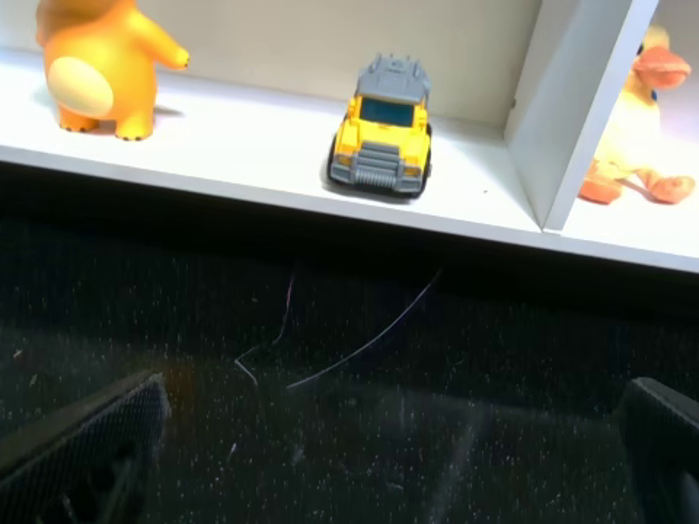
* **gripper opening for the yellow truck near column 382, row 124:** 5.1 centimetres.
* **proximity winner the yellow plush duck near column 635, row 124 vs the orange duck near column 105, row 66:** The orange duck.
